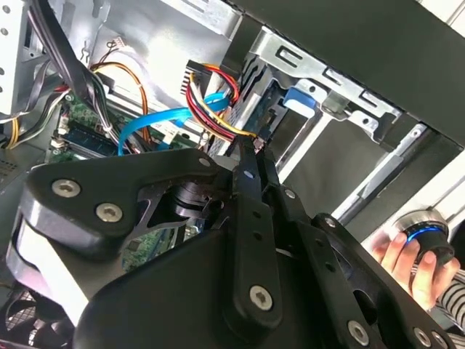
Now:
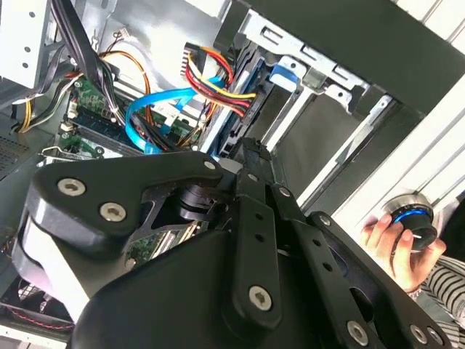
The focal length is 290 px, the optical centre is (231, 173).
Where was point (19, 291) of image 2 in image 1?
[8, 318]
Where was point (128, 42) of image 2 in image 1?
[124, 52]
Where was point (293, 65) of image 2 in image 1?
[312, 89]
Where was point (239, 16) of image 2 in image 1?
[251, 34]
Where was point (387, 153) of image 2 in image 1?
[418, 187]
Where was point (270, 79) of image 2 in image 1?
[284, 104]
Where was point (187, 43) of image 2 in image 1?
[189, 62]
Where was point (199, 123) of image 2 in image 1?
[201, 141]
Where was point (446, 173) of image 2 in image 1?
[463, 188]
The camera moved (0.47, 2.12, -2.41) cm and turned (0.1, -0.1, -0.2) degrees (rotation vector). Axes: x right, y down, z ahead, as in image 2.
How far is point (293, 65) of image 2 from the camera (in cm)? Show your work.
In image 1: (312, 89)
Lens distortion: small
Without the rotation = (312, 89) rotated by (-0.1, 0.1, 0.2) degrees = (313, 90)
Parallax in y = 90 - 65 = 25 px
Pixels from centre = 90 - 173 = -83 px
Depth = (focal length × move down - pixels from centre × move ahead) / parallax = (290 × 2.12 - (-83) × (-2.41)) / 25 = (614.8 - 200.03) / 25 = 414.77 / 25 = 16.6 cm
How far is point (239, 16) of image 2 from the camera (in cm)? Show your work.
In image 1: (251, 34)
Lens distortion: small
Without the rotation = (251, 34) rotated by (-0.1, 0.1, 0.2) degrees = (252, 35)
Parallax in y = 35 - 16 = 19 px
Pixels from centre = 35 - 173 = -138 px
Depth = (focal length × move down - pixels from centre × move ahead) / parallax = (290 × 2.12 - (-138) × (-2.41)) / 19 = (614.8 - 332.58) / 19 = 282.22 / 19 = 14.9 cm
